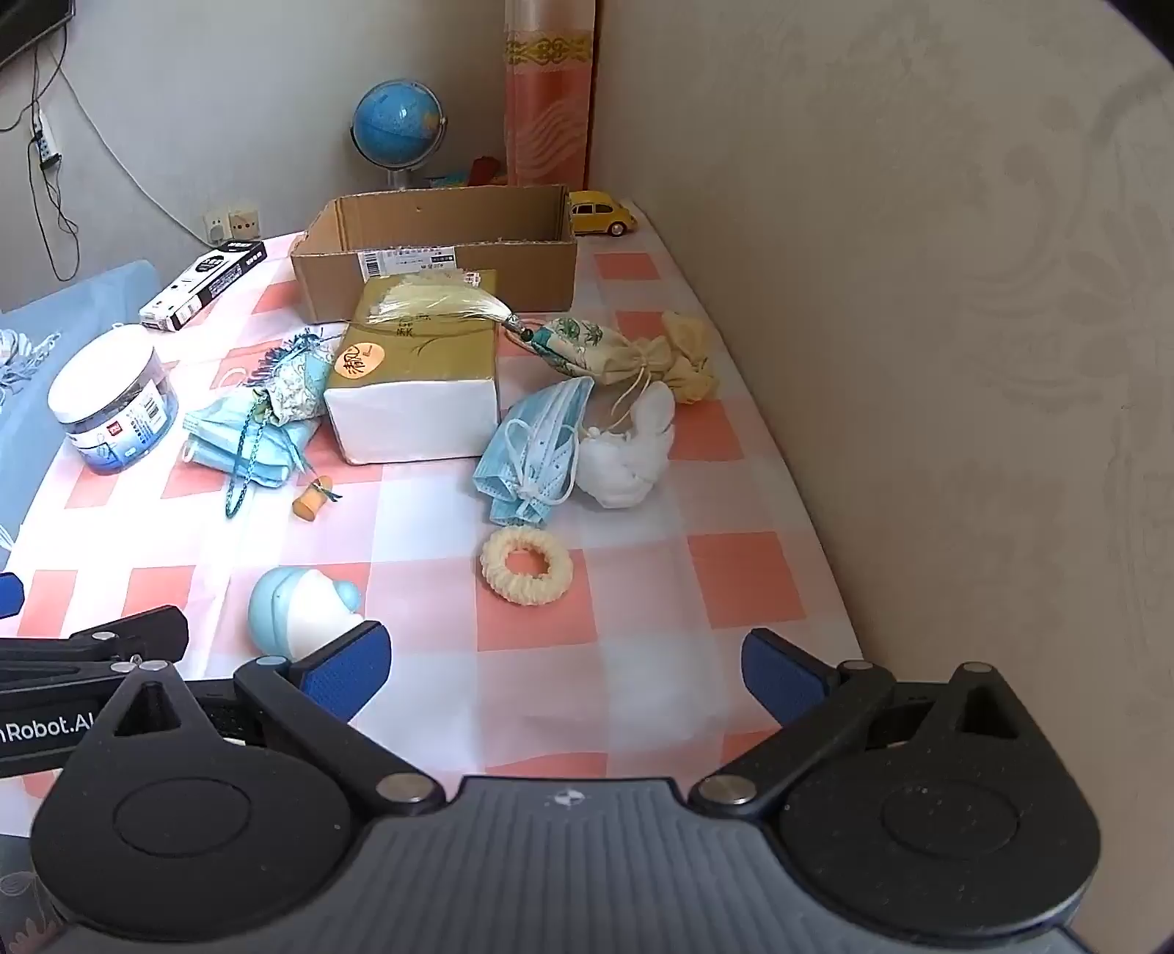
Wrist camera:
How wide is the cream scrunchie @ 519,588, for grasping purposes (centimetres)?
4.3 cm
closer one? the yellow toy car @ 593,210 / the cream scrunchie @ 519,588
the cream scrunchie
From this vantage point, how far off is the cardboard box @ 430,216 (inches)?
18.3 in
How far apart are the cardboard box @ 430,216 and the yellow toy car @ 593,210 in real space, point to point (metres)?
0.169 m
